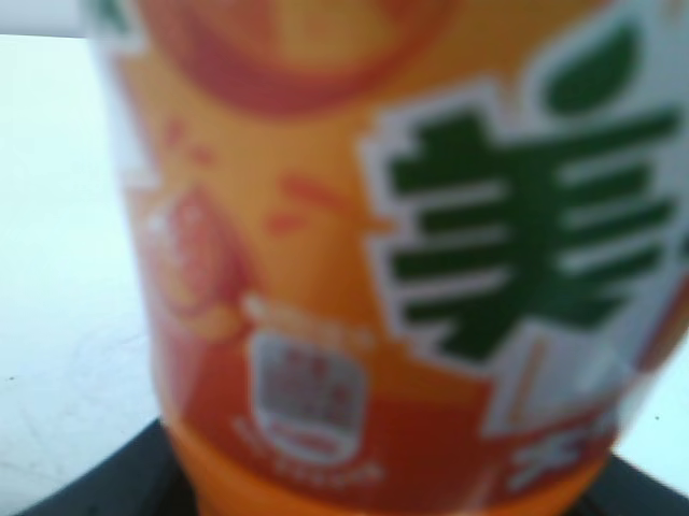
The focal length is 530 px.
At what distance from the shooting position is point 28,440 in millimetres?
173

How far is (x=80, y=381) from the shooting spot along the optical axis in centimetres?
19.4

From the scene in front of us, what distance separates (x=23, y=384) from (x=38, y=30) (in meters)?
0.503

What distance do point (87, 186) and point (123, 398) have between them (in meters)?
0.163

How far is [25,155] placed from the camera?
0.333m

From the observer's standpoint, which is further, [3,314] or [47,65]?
[47,65]

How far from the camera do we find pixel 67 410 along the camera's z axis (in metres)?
0.183

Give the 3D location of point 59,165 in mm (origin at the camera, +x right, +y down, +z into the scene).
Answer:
(-173, -46, 325)

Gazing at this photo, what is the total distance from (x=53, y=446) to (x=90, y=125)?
26.1 centimetres

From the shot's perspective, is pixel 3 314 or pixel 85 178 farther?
pixel 85 178

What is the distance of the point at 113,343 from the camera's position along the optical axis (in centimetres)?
20.9

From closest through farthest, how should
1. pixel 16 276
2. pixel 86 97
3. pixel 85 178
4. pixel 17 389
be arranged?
1. pixel 17 389
2. pixel 16 276
3. pixel 85 178
4. pixel 86 97

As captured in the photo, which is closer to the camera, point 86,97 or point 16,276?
point 16,276

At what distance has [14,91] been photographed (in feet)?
1.350

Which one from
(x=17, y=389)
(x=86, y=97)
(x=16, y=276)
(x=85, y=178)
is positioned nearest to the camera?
(x=17, y=389)

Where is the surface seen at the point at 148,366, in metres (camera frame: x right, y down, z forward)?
(-0.074, 0.047, 0.201)

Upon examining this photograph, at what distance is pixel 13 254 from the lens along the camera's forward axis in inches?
10.00

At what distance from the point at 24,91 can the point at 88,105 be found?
0.061 meters

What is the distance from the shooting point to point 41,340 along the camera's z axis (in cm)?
21.0

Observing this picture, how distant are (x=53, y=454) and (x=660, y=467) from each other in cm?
20.1

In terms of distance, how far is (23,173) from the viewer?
12.41 inches

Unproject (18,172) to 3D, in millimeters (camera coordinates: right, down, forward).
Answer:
(-193, -40, 316)
